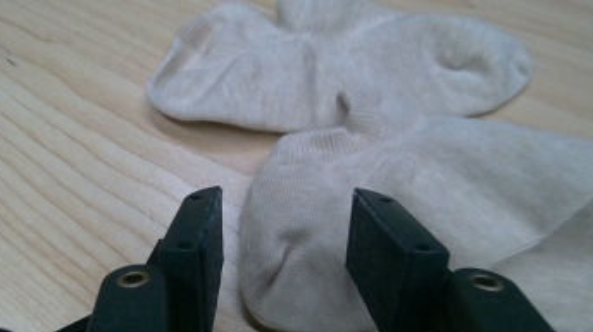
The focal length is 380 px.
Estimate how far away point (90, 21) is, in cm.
19.2
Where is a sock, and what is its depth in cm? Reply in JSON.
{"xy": [255, 73], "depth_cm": 15.2}
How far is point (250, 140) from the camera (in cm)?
15.3
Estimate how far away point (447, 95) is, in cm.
16.3
